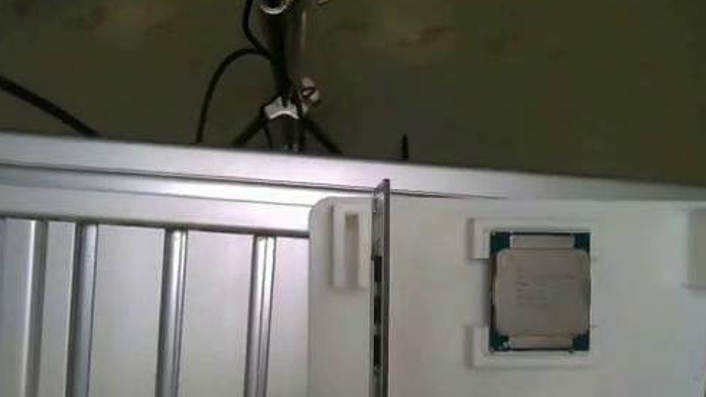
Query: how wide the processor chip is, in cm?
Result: Approx. 4.3 cm.
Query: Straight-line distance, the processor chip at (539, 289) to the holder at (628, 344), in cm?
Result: Approx. 5.6 cm.
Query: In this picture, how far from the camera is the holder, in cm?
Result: Approx. 25.7 cm.
